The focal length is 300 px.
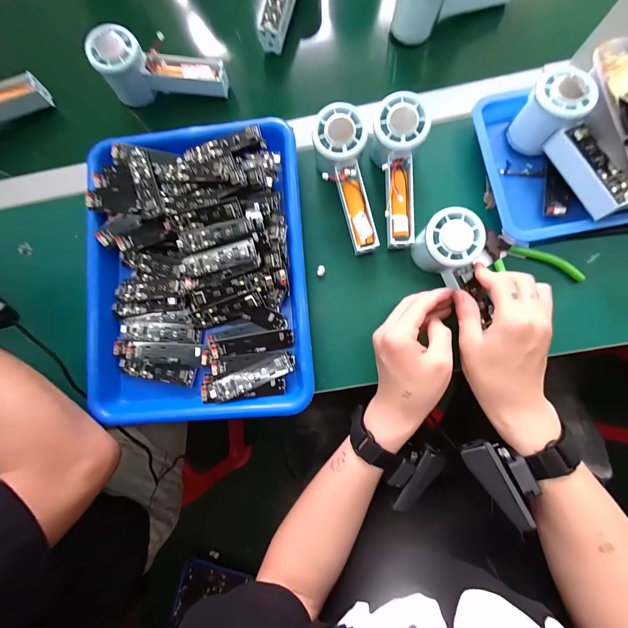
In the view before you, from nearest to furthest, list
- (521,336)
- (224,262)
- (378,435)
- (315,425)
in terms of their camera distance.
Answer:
(521,336), (378,435), (224,262), (315,425)

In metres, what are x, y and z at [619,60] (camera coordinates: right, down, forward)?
(0.286, -0.237, 0.280)

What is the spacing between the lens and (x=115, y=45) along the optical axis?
0.352 m

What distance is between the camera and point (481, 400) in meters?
0.282

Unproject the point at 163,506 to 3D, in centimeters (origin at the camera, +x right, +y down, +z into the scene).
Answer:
(-27.6, 35.5, 55.0)

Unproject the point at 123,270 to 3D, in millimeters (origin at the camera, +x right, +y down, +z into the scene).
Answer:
(-236, -54, 371)

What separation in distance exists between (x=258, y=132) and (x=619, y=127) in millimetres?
358

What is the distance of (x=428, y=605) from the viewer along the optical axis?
0.255 metres

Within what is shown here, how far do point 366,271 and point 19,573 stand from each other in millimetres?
449

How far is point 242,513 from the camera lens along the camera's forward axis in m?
1.118

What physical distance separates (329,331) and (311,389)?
0.071m

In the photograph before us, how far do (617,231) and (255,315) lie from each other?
41.1 cm

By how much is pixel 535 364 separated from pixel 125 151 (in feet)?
1.611

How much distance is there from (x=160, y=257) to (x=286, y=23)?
33.8 centimetres

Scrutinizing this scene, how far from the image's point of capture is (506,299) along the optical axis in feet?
0.875

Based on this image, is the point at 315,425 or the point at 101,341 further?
the point at 315,425

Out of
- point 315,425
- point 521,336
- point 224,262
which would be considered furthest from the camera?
point 315,425

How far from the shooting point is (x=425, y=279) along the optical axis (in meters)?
0.349

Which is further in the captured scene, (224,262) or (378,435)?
(224,262)

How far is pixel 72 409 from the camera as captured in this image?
0.327 m

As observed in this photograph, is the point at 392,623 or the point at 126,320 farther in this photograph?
the point at 126,320

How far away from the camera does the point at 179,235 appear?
0.346m

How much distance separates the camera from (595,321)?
13.15 inches
